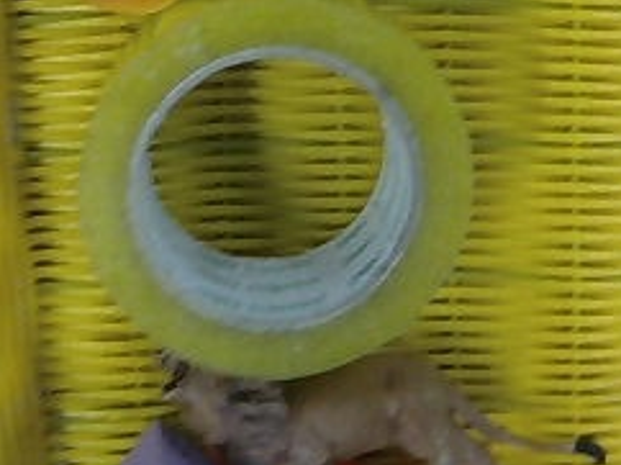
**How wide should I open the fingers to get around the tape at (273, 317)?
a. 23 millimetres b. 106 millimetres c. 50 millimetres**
b. 106 millimetres

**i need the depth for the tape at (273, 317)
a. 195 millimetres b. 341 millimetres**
b. 341 millimetres

